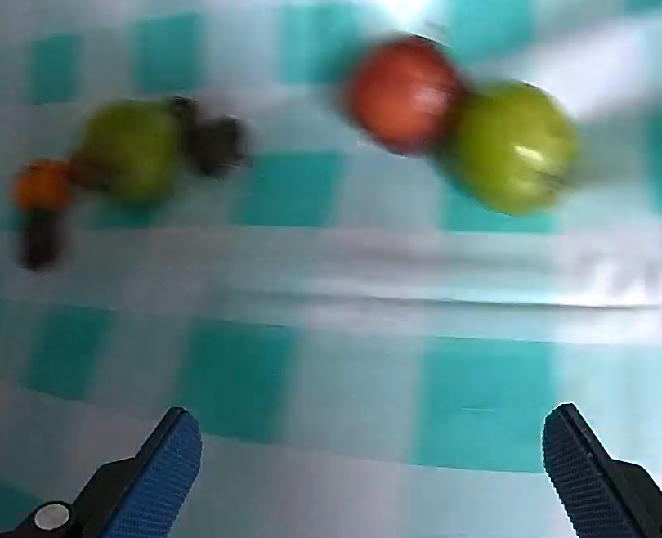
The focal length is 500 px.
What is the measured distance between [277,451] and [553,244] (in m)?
0.155

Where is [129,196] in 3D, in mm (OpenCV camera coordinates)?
(-119, -43, 278)

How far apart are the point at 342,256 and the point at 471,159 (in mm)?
77

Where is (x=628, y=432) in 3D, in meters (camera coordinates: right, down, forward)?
(0.116, 0.064, 0.166)

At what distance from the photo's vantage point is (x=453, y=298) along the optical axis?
0.219 meters

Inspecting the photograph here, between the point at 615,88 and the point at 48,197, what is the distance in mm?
346

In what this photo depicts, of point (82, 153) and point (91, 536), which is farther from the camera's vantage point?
point (82, 153)

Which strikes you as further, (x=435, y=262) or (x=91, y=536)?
(x=435, y=262)

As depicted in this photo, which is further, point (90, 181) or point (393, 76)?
point (90, 181)

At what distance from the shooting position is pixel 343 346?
221 mm

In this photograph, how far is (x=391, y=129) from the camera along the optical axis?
0.238 metres

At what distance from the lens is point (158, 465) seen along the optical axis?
90mm

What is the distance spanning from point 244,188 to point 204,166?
2.8 centimetres

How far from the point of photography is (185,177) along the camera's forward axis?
0.309m

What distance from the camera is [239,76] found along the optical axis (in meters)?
0.326

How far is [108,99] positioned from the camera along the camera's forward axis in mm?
344

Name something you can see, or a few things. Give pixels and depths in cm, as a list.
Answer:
- teal-and-white checked cloth [534, 313]: 20.5 cm
- round red apple [406, 94]: 22.7 cm
- small orange fruit [42, 184]: 30.3 cm
- round green apple [514, 147]: 20.1 cm

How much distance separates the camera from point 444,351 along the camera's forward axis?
8.18 inches
